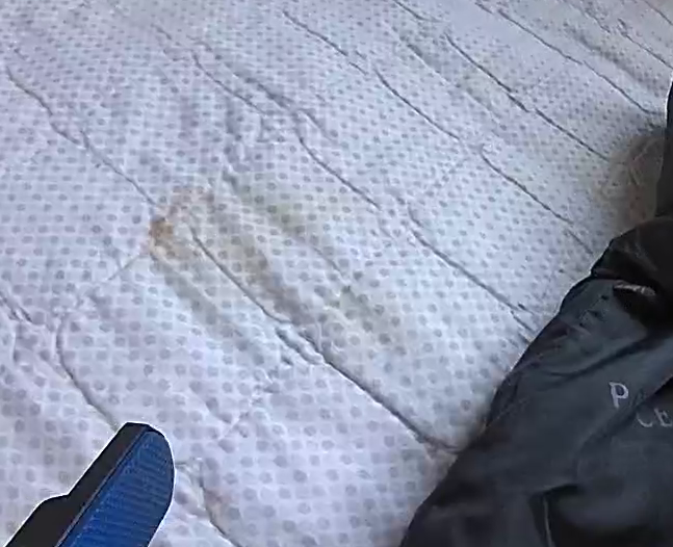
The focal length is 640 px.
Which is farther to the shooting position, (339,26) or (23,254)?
(339,26)

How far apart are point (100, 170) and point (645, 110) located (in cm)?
32.9

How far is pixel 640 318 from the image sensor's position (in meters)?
0.225

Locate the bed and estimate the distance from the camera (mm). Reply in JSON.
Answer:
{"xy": [138, 64], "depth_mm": 297}

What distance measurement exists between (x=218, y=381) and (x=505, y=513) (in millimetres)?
104

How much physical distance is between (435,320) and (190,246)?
100mm

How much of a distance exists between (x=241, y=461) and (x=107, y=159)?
0.468 feet

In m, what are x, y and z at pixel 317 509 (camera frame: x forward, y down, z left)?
(0.198, 0.076, 0.008)

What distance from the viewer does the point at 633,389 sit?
207 mm

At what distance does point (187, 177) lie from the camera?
0.266 meters

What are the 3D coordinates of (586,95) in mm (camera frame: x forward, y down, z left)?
(365, -112, -154)

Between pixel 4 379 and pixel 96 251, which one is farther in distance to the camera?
pixel 96 251

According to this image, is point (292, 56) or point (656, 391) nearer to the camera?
point (656, 391)

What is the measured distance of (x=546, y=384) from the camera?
20.0 centimetres

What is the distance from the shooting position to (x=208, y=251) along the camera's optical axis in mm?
246

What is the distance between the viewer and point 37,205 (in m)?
0.240

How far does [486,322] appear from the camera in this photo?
9.95 inches

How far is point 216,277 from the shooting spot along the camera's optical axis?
0.240 m
